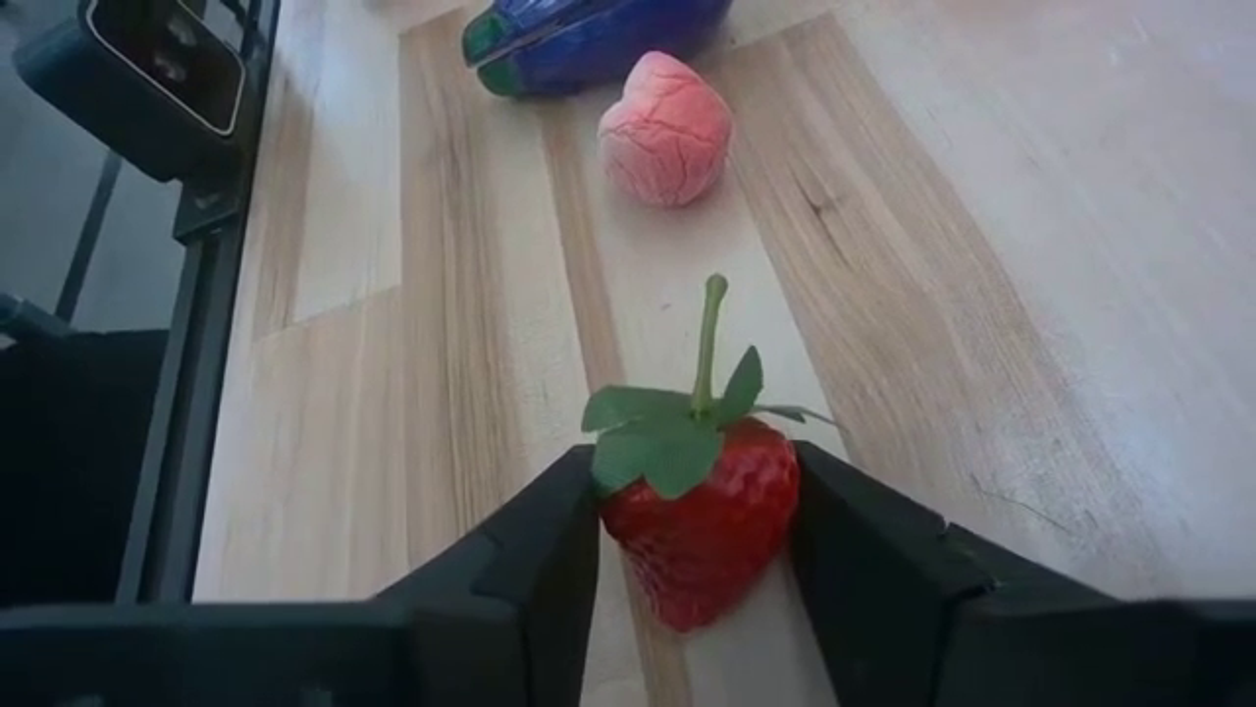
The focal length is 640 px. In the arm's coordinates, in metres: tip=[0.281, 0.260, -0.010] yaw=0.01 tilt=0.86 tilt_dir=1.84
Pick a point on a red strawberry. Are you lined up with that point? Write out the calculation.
Red strawberry: pixel (697, 515)
Spot straight below the gripper: (692, 465)
Gap right in the picture ≈ 0.003 m
Gap up in the picture ≈ -0.012 m
Picture right, in the arm's axes = (cos(yaw), sin(yaw)) = (cos(0.01), sin(0.01)) = (1.000, 0.010)
Picture up, in the arm's axes = (-sin(yaw), cos(yaw)) = (-0.010, 1.000)
Move = gap right × picture right + gap up × picture up = 0.003 × (1.000, 0.010) + (-0.012) × (-0.010, 1.000) = (0.003, -0.012) m
New position = tip + move = (0.281, 0.260) + (0.003, -0.012) = (0.284, 0.248) m
Distance to move = √(0.003² + (-0.012)²) = 0.012 m
Lined up (within 0.02 m)? 0.012 < 0.02, so yes
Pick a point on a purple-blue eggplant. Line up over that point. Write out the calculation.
Purple-blue eggplant: pixel (591, 36)
Spot straight below the gripper: (692, 465)
Gap right in the picture ≈ -0.020 m
Gap up in the picture ≈ 0.108 m
Picture right, in the arm's axes = (cos(yaw), sin(yaw)) = (cos(0.01), sin(0.01)) = (1.000, 0.010)
Picture up, in the arm's axes = (-sin(yaw), cos(yaw)) = (-0.010, 1.000)
Move = gap right × picture right + gap up × picture up = -0.020 × (1.000, 0.010) + 0.108 × (-0.010, 1.000) = (-0.021, 0.108) m
New position = tip + move = (0.281, 0.260) + (-0.021, 0.108) = (0.260, 0.368) m
Distance to move = √((-0.021)² + 0.108²) = 0.110 m
Lined up to begin with (within 0.02 m)? 0.110 ≥ 0.02, so no
